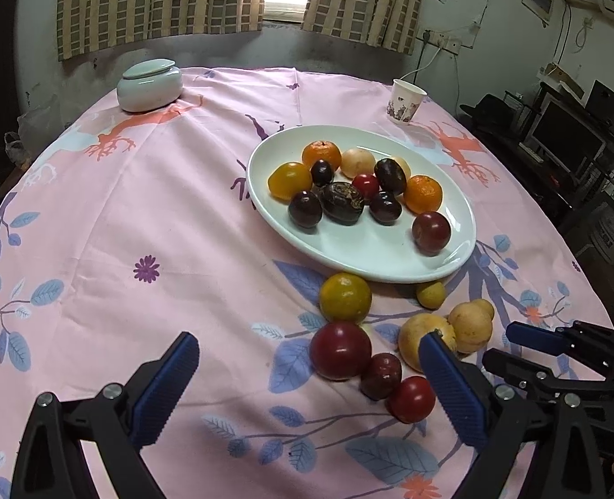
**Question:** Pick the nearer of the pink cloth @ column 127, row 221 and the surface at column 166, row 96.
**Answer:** pink cloth @ column 127, row 221

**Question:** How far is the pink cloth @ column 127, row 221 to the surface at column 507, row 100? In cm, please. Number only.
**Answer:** 172.4

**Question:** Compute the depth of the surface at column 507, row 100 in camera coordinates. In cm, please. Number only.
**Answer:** 106.4

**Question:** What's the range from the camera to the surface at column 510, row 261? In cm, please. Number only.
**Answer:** 28.1

